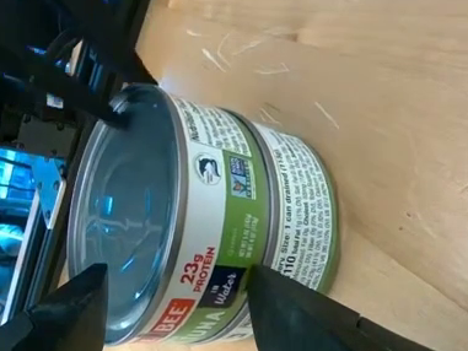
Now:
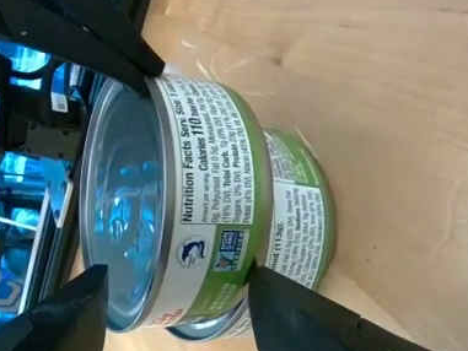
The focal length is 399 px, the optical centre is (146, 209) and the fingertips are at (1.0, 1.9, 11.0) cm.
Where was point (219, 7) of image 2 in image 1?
out of view
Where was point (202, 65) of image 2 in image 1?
[208, 52]
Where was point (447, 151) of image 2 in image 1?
out of view
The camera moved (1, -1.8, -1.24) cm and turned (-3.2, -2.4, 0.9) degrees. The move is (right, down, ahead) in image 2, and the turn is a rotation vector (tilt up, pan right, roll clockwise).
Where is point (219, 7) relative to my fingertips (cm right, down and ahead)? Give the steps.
Match in image 1: out of view, so can't triangulate
Depth by eye ≈ 21.4 cm
Right of the camera = (x - centre x) * depth / focal length = (219 - 146) * 21.4 / 399 = 3.9 cm
Down from the camera = (y - centre y) * depth / focal length = (7 - 209) * 21.4 / 399 = -10.8 cm
Offset = (right, down, depth) - fingertips = (3.9, -10.8, 21.4) - (1.0, 1.9, 11.0) = (2.9, -12.7, 10.4) cm
Between the fingers? no
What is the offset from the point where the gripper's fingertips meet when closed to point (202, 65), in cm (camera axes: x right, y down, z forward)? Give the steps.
Match in image 1: (208, 52)
Lens distortion: small
Corrected for the turn = (208, 52) rotated by (3.2, 2.4, -0.9) degrees = (224, 23)
Disparity in y = 23 - 65 = -42 px
Pixels from centre = 23 - 209 = -186 px
Depth = (focal length * move down - pixels from centre * move ahead) / disparity = (399 * (-1.8) - (-186) * (-1.24)) / (-42) = (-718.2 - 230.64) / (-42) = -948.84 / (-42) = 22.6 cm
Right of the camera = (x - centre x) * depth / focal length = (202 - 146) * 22.6 / 399 = 3.2 cm
Down from the camera = (y - centre y) * depth / focal length = (65 - 209) * 22.6 / 399 = -8.2 cm
Offset = (right, down, depth) - fingertips = (3.2, -8.2, 22.6) - (1.0, 1.9, 11.0) = (2.2, -10.1, 11.6) cm
Between the fingers? no
